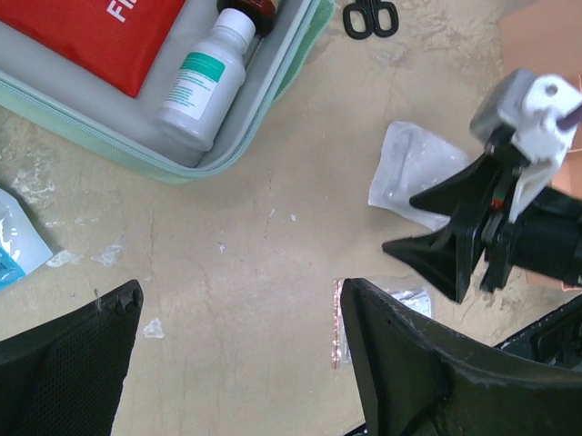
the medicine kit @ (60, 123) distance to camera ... 0.220 m
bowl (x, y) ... bowl not found
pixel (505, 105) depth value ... 0.207 m
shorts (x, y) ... not in view
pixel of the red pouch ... (87, 32)
